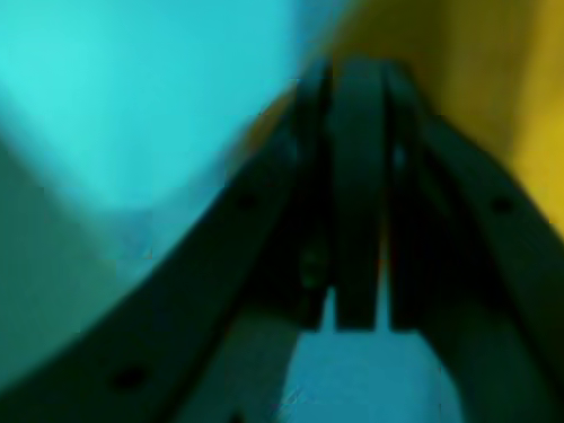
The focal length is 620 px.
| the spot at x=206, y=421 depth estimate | 6.6 cm |
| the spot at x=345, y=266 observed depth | 9.3 cm |
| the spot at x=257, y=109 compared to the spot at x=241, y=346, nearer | The spot at x=241, y=346 |
